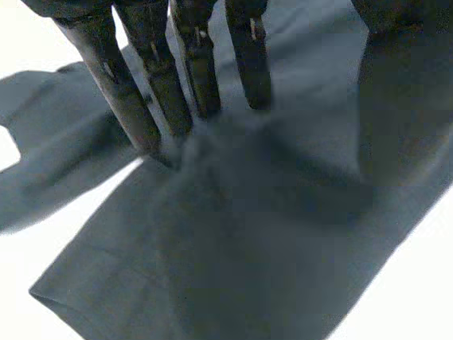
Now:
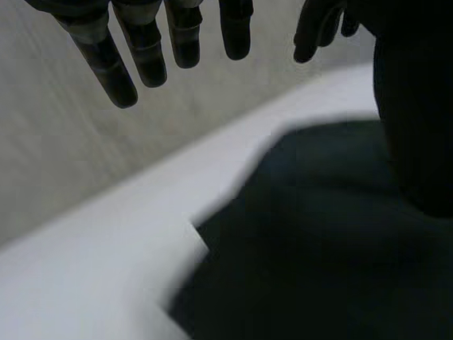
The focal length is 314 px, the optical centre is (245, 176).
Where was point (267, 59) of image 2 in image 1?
out of view
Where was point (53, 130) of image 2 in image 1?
out of view
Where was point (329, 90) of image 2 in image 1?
out of view
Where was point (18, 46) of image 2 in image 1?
out of view
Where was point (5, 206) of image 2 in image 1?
out of view
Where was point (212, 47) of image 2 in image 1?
out of view
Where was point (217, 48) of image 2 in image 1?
out of view
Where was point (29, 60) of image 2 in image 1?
out of view
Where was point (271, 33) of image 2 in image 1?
out of view
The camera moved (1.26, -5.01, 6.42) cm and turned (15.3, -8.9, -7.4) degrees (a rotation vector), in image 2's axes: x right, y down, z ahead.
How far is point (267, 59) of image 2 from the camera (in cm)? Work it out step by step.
Same point in image 1: out of view, so can't triangulate
Depth: about 78.1 cm
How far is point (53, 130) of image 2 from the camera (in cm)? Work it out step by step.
Same point in image 1: out of view, so can't triangulate
Depth: about 54.4 cm
